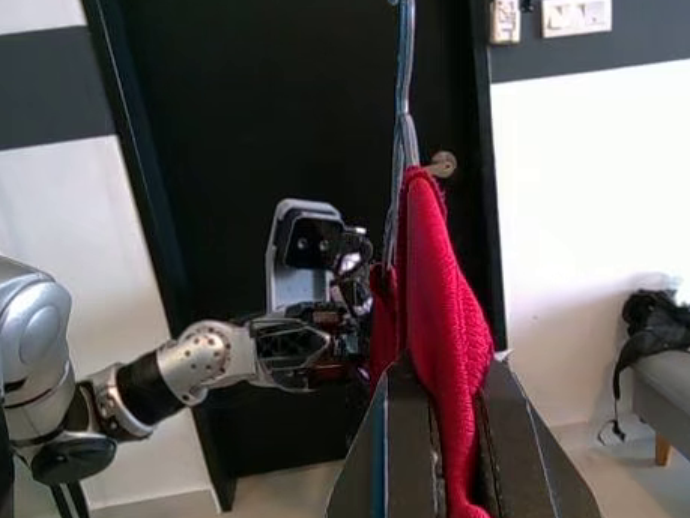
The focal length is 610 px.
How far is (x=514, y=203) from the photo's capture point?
1440mm

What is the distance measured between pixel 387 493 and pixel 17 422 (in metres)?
0.43

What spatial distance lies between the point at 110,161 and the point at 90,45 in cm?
22.3

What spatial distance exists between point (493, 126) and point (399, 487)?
138.4 centimetres

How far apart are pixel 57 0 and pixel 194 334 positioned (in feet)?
3.24

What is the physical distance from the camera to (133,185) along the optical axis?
131.6cm

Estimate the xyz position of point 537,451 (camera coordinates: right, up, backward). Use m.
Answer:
(0.023, -0.023, -0.070)

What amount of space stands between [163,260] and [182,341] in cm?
92.2

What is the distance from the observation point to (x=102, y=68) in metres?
1.24

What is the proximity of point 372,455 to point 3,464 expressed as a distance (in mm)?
323

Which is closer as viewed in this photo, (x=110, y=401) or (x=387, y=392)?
(x=387, y=392)

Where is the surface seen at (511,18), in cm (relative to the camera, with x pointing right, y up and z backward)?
(34.7, 50.0, -126.1)

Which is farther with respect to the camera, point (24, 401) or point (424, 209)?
point (24, 401)

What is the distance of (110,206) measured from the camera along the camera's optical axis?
1339 millimetres

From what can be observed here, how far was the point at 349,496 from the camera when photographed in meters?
0.07

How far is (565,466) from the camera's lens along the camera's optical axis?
0.07 metres

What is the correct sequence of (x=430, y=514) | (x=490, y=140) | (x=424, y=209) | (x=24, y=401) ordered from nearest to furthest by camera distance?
(x=430, y=514) → (x=424, y=209) → (x=24, y=401) → (x=490, y=140)

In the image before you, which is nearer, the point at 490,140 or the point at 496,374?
the point at 496,374

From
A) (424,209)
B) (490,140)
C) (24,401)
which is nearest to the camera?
(424,209)

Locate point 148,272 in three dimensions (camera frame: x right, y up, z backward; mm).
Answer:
(-435, -30, -1394)

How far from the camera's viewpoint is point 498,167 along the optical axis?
4.611 feet

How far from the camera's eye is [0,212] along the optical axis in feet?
4.36

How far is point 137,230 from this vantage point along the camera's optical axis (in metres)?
1.36
